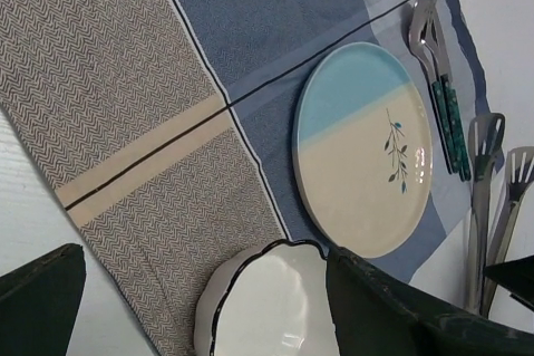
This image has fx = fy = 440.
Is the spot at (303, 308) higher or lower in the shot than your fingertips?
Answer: Lower.
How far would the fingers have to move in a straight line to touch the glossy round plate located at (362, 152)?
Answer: 32.1 centimetres.
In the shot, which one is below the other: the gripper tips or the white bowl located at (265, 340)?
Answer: The white bowl located at (265, 340).
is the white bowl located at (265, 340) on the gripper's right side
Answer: Yes.
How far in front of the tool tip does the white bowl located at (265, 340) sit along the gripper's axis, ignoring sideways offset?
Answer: 6.0 centimetres.
